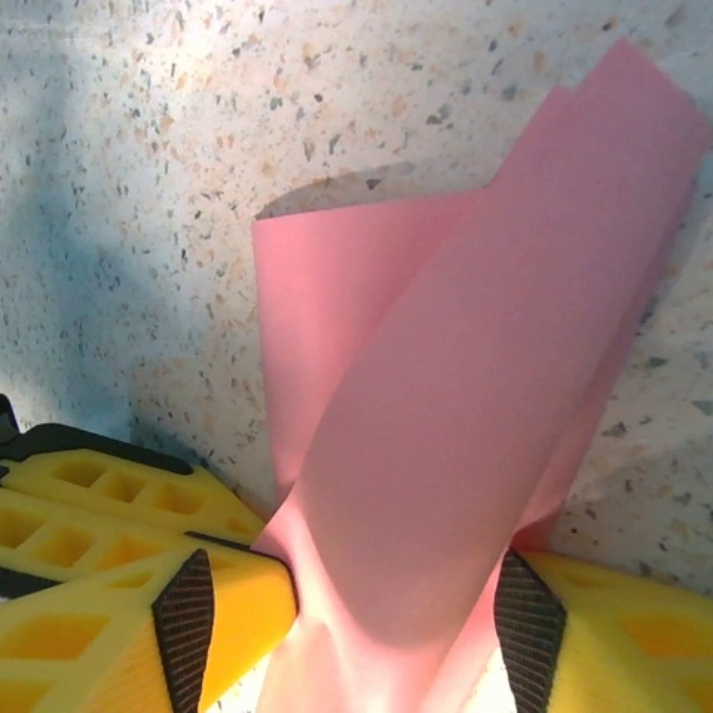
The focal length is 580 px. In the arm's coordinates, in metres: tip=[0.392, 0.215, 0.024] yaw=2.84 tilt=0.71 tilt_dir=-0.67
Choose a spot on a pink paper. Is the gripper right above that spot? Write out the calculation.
Pink paper: pixel (446, 337)
Where the gripper would land: (386, 556)
Gap right in the picture ~ 0.011 m
Gap up in the picture ~ 0.039 m
Picture right, in the arm's axes = (cos(yaw), sin(yaw)) = (cos(2.84), sin(2.84)) = (-0.955, 0.297)
Picture up, in the arm's axes = (-sin(yaw), cos(yaw)) = (-0.297, -0.955)
Move = gap right * picture right + gap up * picture up = 0.011 * (-0.955, 0.297) + 0.039 * (-0.297, -0.955) = (-0.022, -0.034) m
Goal = tip + move = (0.392, 0.215) + (-0.022, -0.034) = (0.370, 0.181) m
Length of the move = sqrt((-0.022)**2 + (-0.034)**2) = 0.040 m
Lined up (within 0.02 m)? 0.040 >= 0.02, so no
